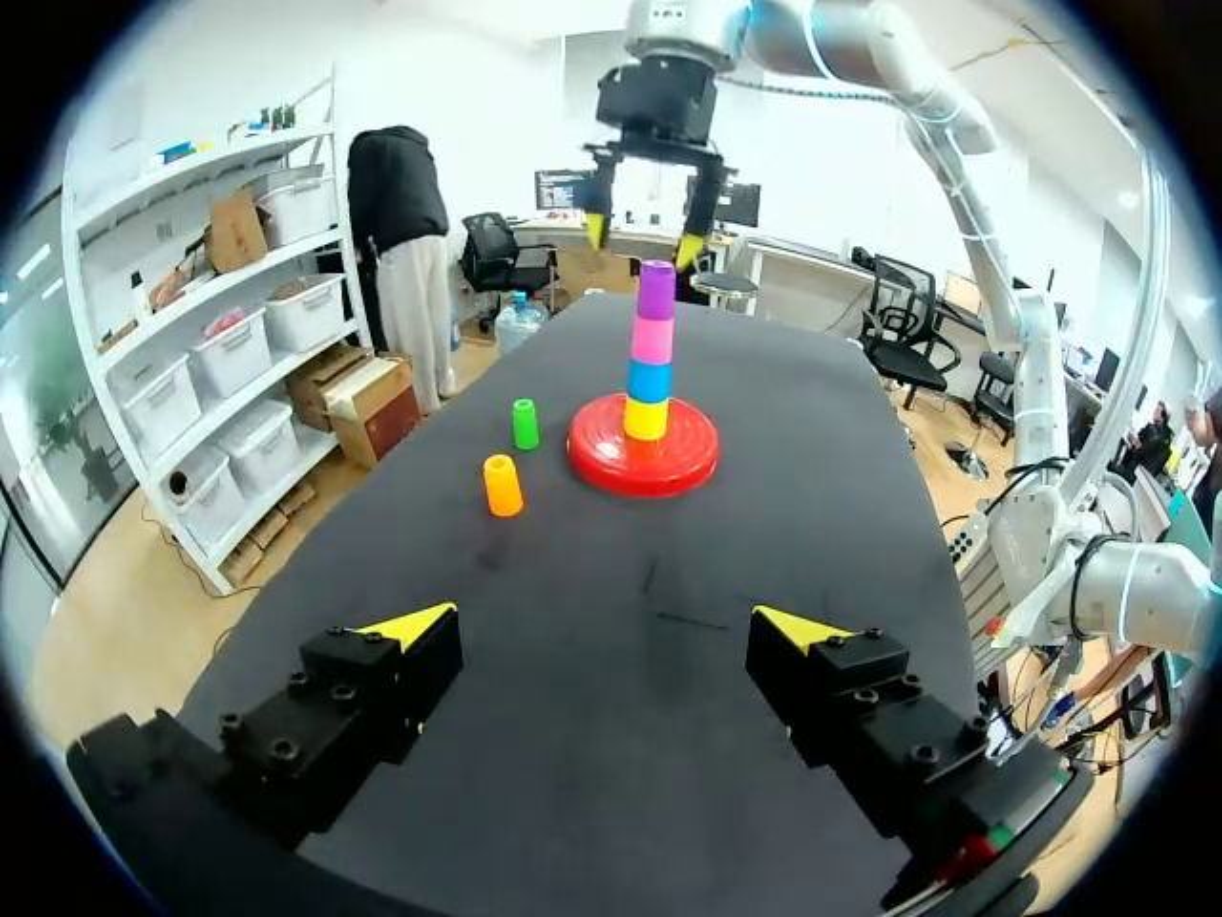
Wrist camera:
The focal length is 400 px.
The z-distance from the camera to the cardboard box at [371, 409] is 134 centimeters.
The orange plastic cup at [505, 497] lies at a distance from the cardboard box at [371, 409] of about 133 centimeters.
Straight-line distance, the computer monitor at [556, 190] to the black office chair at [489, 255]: 68 centimeters.
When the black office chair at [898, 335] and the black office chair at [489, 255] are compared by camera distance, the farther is the black office chair at [489, 255].
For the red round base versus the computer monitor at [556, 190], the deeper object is the computer monitor.
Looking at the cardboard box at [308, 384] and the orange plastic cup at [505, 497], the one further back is the cardboard box.
